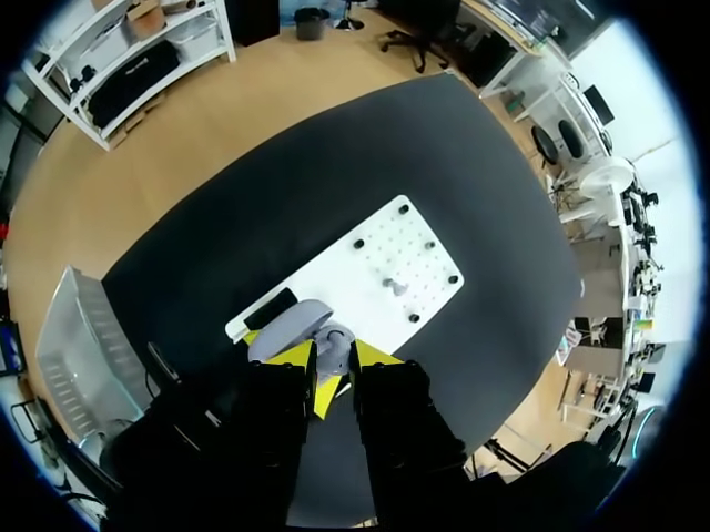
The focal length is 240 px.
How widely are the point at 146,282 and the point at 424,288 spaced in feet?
1.297

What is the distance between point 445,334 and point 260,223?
0.299 metres

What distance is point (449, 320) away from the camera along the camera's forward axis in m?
0.308

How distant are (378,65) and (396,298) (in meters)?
1.768

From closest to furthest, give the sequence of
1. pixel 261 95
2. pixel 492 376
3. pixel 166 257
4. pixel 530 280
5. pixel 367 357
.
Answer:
pixel 367 357 < pixel 166 257 < pixel 492 376 < pixel 530 280 < pixel 261 95

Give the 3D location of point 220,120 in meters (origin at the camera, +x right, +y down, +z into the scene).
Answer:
(-0.705, -0.805, 1.061)

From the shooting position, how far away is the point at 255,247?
283mm

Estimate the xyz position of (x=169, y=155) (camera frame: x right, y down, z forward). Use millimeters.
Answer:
(-996, -594, 992)

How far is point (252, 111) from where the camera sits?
3.592ft

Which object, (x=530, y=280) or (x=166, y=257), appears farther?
(x=530, y=280)

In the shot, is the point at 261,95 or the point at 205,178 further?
the point at 261,95

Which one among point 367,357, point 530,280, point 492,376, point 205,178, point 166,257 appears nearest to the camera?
point 367,357

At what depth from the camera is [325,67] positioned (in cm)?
120.5

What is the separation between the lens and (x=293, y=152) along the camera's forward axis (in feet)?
1.004

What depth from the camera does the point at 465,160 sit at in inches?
13.80

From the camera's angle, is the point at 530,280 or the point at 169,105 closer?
the point at 530,280

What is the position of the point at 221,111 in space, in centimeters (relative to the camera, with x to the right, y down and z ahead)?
(-71.8, -88.0, 106.8)

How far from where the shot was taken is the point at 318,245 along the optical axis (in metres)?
0.295

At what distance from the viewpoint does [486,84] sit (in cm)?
132.5

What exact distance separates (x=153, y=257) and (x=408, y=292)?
14.27 inches

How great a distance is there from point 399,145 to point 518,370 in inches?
18.53

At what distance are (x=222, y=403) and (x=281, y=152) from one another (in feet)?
1.198

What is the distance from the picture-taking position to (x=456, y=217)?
33.0 centimetres
